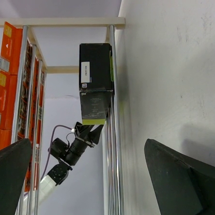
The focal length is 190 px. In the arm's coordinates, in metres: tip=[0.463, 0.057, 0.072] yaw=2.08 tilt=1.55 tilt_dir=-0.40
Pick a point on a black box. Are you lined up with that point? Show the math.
Black box: at (96, 80)
Going straight down, the gripper lands at: (175, 137)
Error right in the image ≈ -0.083 m
Error up in the image ≈ -0.163 m, ignoring height (the point only appears above the landing spot because of the viewpoint)
Image right, in the arm's axes = (cos(yaw), sin(yaw)) = (cos(2.08), sin(2.08)) = (-0.487, 0.873)
Image up, in the arm's axes = (-sin(yaw), cos(yaw)) = (-0.873, -0.487)
Move = error right · image right + error up · image up = -0.083 · (-0.487, 0.873) + (-0.163) · (-0.873, -0.487) = (0.183, 0.007) m
New position = tip + move = (0.463, 0.057) + (0.183, 0.007) = (0.646, 0.064) m
Distance to move = √(0.183² + 0.007²) = 0.183 m
Lined up (within 0.02 m)? 0.183 ≥ 0.02, so no
